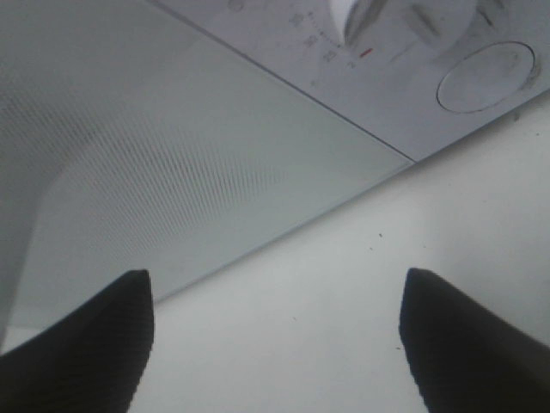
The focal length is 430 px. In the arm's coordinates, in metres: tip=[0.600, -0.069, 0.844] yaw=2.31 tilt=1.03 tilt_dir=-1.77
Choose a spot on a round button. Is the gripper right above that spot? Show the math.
Round button: pixel (495, 72)
Spot straight below the gripper: (445, 328)
Error right in the picture: about 0.053 m
Error up in the picture: about 0.085 m
Picture right, in the arm's axes = (cos(yaw), sin(yaw)) = (cos(2.31), sin(2.31)) = (-0.674, 0.739)
Picture up, in the arm's axes = (-sin(yaw), cos(yaw)) = (-0.739, -0.674)
Move = error right * picture right + error up * picture up = 0.053 * (-0.674, 0.739) + 0.085 * (-0.739, -0.674) = (-0.099, -0.018) m
Target = tip + move = (0.600, -0.069) + (-0.099, -0.018) = (0.501, -0.087) m
Distance to move = sqrt((-0.099)^2 + (-0.018)^2) = 0.101 m
Lined up (within 0.02 m)? 0.101 >= 0.02, so no
